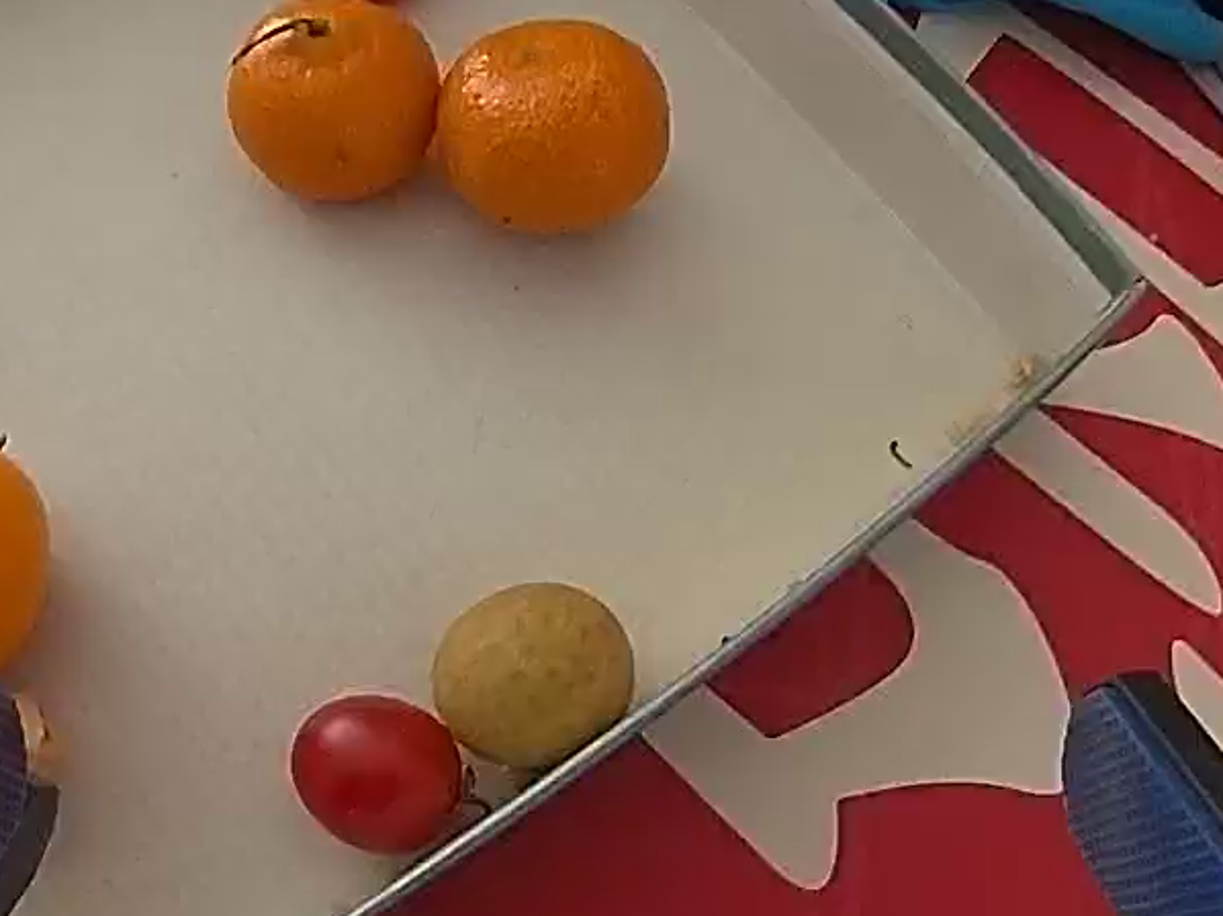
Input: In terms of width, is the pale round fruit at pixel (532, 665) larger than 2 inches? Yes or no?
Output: no
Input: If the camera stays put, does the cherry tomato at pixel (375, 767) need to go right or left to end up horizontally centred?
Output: right
